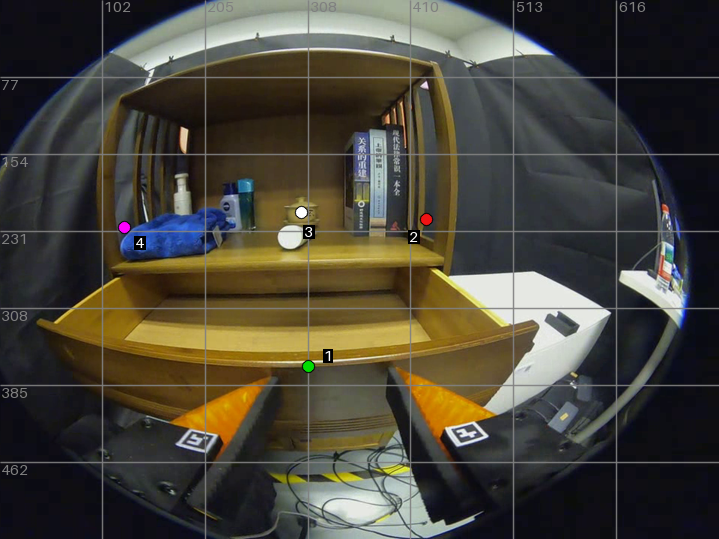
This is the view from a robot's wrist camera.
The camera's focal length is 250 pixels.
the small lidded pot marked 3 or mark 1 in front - mark 1
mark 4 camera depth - 68.4 cm
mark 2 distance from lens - 49.4 cm
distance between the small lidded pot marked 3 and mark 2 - 27.9 cm
